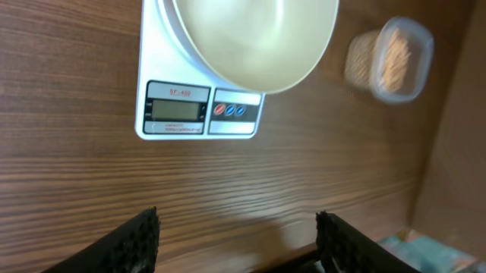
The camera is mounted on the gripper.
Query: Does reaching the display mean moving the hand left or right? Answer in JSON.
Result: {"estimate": "left"}
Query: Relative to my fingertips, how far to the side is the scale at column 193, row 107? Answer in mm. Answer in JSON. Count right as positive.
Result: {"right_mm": -54}
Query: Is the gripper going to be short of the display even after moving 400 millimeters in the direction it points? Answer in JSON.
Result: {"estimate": false}
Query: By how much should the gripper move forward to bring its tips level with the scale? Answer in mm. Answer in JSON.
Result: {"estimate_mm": 183}
